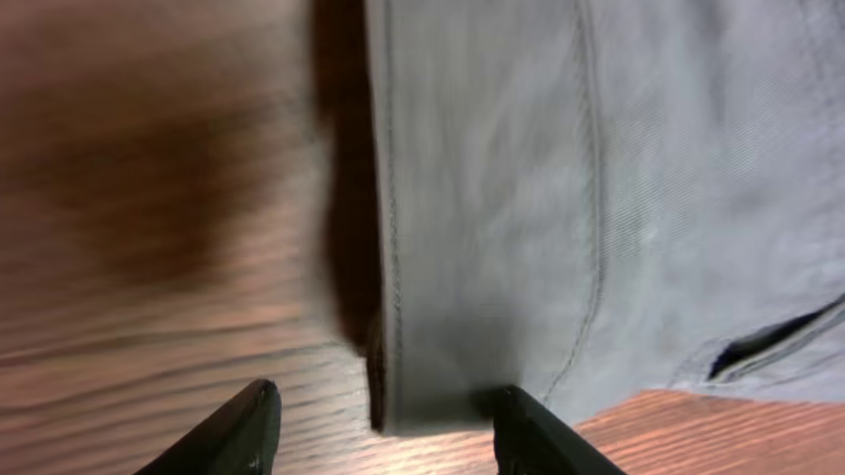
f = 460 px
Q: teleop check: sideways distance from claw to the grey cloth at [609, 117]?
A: Measured sideways from the fingers, the position of the grey cloth at [609, 117] is 6 centimetres right.
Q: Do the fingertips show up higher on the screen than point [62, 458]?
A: Yes.
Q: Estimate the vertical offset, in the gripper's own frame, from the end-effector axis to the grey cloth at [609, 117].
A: In the gripper's frame, the vertical correction needed to align with the grey cloth at [609, 117] is 5 centimetres up.
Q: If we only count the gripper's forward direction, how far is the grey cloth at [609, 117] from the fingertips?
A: The gripper's remaining advance to be level with the grey cloth at [609, 117] is 5 centimetres.
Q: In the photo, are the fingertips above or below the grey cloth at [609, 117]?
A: In the photo, the fingertips are below the grey cloth at [609, 117].
